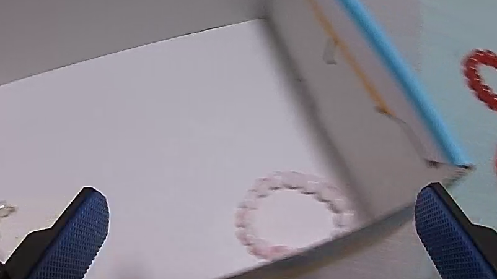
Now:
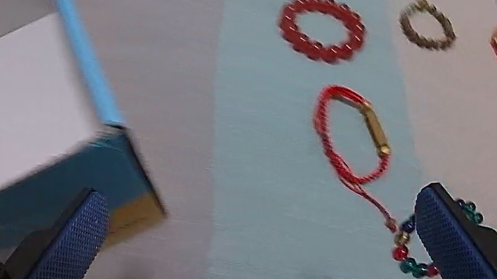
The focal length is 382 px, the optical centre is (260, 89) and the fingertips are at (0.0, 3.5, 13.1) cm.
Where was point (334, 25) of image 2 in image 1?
out of view
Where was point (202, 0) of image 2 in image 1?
[400, 38]
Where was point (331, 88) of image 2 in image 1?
out of view
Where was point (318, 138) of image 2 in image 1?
out of view
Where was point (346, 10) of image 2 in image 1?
out of view
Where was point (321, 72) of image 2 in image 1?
out of view
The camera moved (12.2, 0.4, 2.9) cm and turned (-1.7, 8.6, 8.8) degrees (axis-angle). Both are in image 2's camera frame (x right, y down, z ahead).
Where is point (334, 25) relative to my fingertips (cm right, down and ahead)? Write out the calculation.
Same point in image 1: out of view, so can't triangulate
Estimated depth: about 32.5 cm
Right of the camera: about 6.5 cm
Down from the camera: about -5.6 cm
From the fingertips = (right, down, depth) - fingertips = (6.5, -5.6, 32.5) - (0.0, 3.5, 13.1) = (6.5, -9.1, 19.4) cm
Between the fingers? no
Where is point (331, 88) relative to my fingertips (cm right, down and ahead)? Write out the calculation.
Same point in image 1: out of view, so can't triangulate
Estimated depth: about 27.8 cm
Right of the camera = (x - centre x) * depth / focal length = (331 - 260) * 27.8 / 382 = 5.2 cm
Down from the camera = (y - centre y) * depth / focal length = (88 - 89) * 27.8 / 382 = -0.1 cm
From the fingertips = (right, down, depth) - fingertips = (5.2, -0.1, 27.8) - (0.0, 3.5, 13.1) = (5.2, -3.6, 14.7) cm
Between the fingers? no
